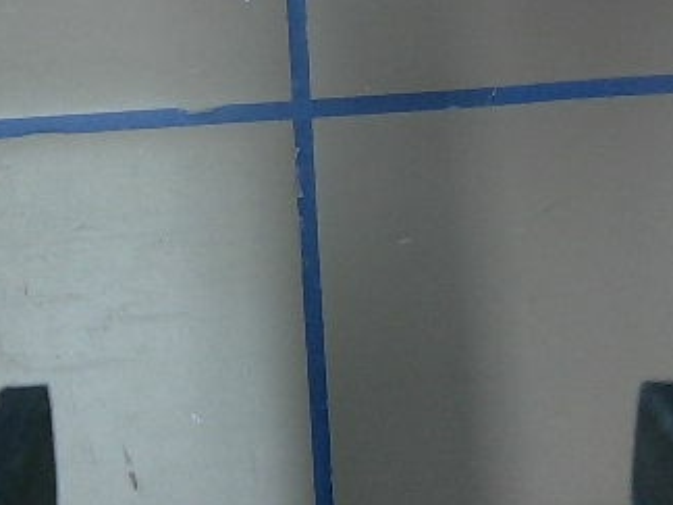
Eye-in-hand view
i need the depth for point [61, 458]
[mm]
520 mm
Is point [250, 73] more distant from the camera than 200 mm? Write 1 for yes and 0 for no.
1
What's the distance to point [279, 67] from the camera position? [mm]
494 mm
